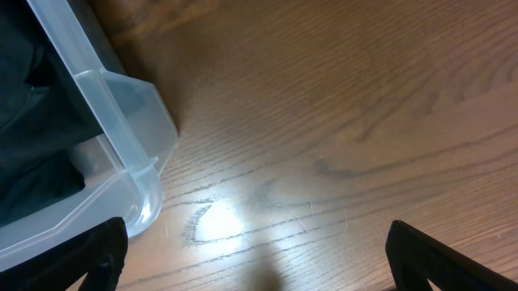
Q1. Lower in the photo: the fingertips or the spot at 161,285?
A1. the spot at 161,285

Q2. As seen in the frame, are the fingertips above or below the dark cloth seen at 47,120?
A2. below

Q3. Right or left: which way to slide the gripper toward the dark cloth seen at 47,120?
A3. left

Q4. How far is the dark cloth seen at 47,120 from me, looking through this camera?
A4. ~19.6 cm

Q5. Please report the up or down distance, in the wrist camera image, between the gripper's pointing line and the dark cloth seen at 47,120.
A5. up by 0.6 cm

